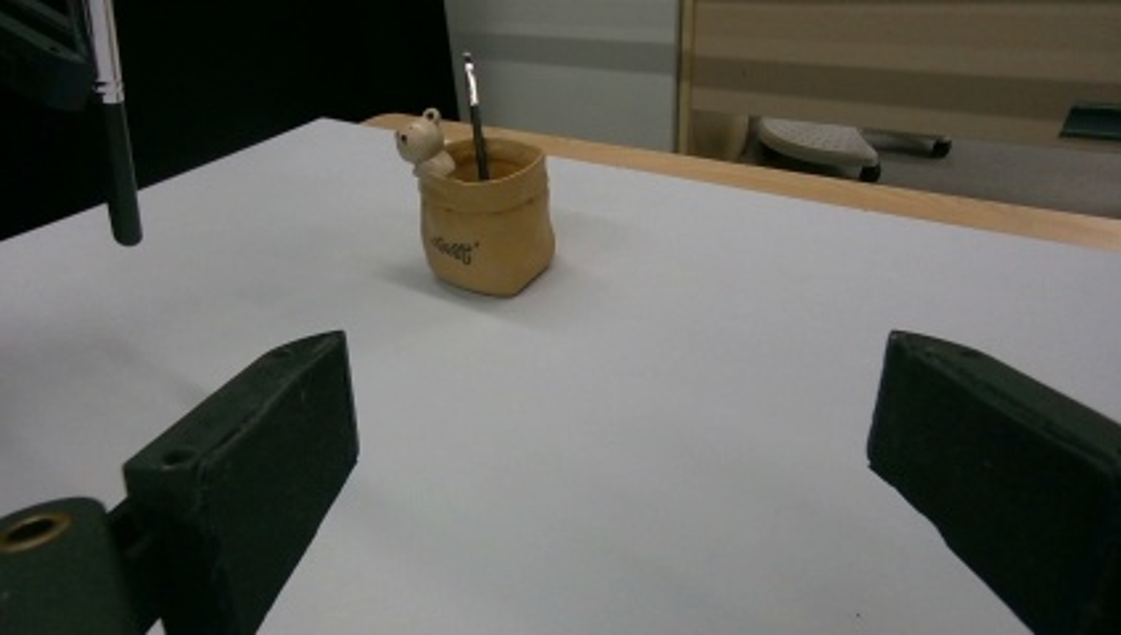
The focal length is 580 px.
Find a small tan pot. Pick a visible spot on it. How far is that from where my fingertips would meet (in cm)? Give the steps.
Where the fingertips would meet: at (605, 350), depth ≈ 11.2 cm
Small tan pot: at (487, 239), depth ≈ 33.0 cm
Forward = object depth - fingertip depth = 33.0 - 11.2 = 21.8 cm
Right of the fingertips ≈ -5.0 cm
Down from the fingertips ≈ -5.1 cm
Distance = √(forward² + right² + down²) = √(21.8² + (-5.0)² + (-5.1)²) = 22.9 cm
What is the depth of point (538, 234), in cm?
34.6
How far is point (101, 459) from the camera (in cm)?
27.1
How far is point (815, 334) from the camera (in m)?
0.304
